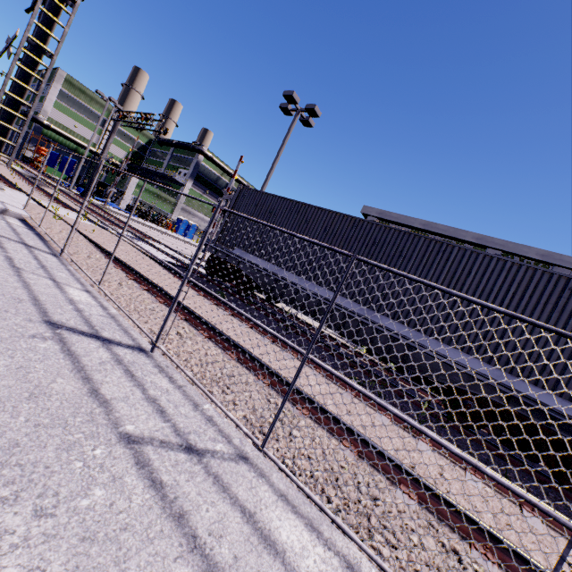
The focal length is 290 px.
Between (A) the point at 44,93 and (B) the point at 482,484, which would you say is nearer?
(B) the point at 482,484

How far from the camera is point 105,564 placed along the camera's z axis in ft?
4.89

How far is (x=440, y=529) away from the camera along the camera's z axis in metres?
2.74

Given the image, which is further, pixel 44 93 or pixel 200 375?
pixel 44 93

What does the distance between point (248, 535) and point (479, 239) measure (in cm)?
2520

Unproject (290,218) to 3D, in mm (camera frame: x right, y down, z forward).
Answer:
(142, -2378, 10078)

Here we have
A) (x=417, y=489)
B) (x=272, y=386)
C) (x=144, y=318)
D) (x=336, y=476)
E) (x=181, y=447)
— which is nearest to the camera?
(x=181, y=447)

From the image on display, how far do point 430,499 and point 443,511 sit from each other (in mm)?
143

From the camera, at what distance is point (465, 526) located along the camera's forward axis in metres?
2.84

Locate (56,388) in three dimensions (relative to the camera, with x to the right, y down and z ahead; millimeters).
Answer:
(-2015, 899, 2514)

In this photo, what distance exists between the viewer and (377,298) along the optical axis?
312 inches

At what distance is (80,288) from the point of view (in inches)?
198

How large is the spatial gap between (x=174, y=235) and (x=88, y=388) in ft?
119

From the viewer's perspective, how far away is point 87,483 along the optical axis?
1.85 metres

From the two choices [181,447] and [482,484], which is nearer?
[181,447]

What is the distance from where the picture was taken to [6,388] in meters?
2.27

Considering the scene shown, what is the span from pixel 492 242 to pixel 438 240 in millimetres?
17974

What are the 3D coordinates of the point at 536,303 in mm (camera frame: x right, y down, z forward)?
(5376, 374, 6133)

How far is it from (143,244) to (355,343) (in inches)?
459

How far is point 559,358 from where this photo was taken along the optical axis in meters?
5.78

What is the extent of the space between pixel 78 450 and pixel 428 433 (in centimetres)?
252

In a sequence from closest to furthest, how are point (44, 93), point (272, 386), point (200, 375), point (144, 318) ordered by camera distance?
1. point (200, 375)
2. point (272, 386)
3. point (144, 318)
4. point (44, 93)

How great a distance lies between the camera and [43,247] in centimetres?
637
